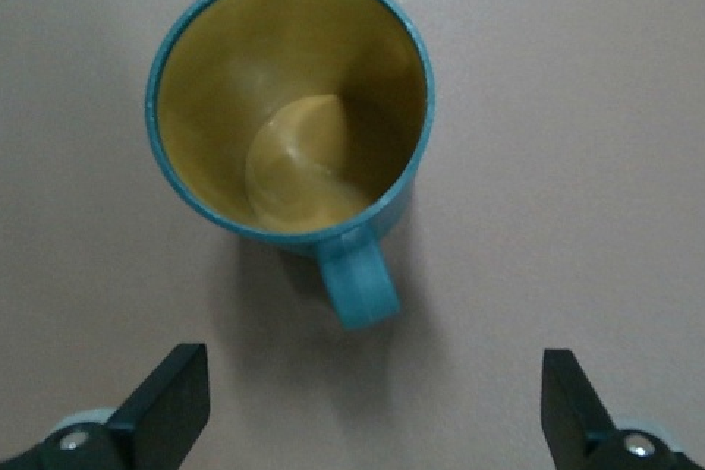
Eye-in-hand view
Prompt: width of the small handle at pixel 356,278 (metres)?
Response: 0.017 m.

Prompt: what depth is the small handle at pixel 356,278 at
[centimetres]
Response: 15.6 cm.

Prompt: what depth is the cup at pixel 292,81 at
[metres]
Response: 0.235 m.

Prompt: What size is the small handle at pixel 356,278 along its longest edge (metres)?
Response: 0.026 m.

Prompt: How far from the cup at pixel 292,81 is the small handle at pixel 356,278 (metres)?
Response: 0.108 m.

